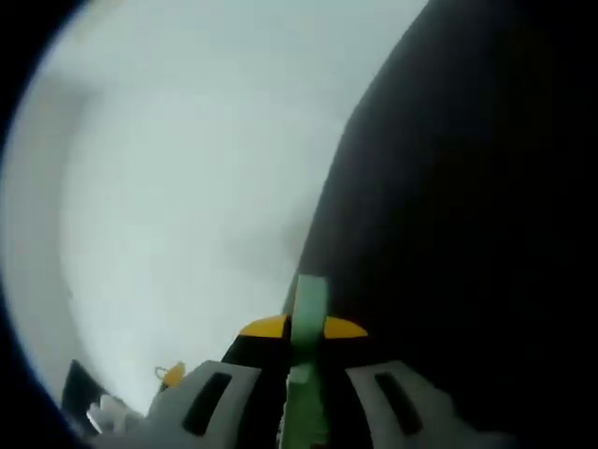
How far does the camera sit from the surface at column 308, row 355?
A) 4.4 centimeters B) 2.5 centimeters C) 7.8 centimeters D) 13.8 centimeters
C
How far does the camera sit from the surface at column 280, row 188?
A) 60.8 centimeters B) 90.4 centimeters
A
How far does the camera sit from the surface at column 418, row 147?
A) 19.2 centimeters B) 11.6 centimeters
B
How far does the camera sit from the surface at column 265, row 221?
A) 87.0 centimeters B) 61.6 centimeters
B
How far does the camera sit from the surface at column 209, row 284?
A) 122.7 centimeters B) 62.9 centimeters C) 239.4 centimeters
B
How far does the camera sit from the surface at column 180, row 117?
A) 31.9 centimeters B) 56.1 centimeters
B
